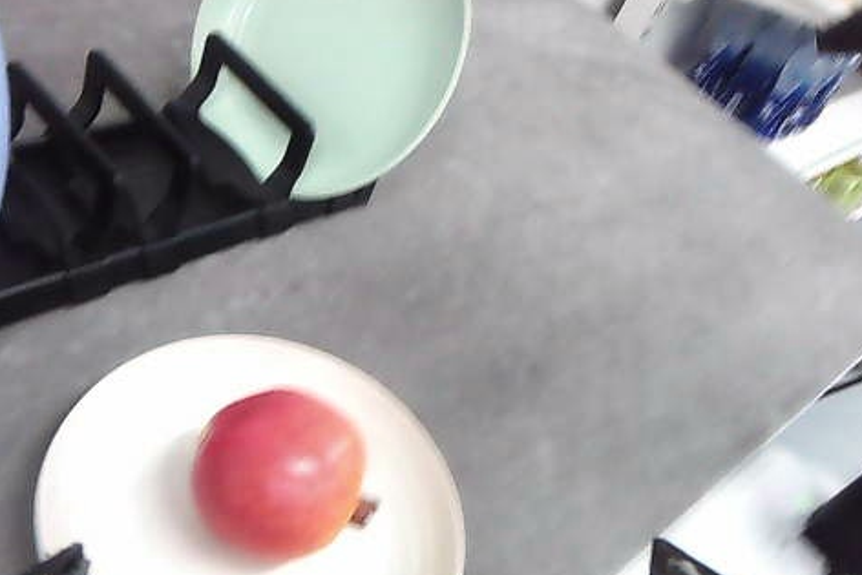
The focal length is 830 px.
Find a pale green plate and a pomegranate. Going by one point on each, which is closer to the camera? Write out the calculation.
Pale green plate: at (349, 17), depth ≈ 56.3 cm
Pomegranate: at (280, 455), depth ≈ 36.9 cm
Compare the depths: 36.9 < 56.3
Closer to the camera: pomegranate
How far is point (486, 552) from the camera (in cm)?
45.5
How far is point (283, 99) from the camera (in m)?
0.527
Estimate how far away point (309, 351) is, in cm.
47.2
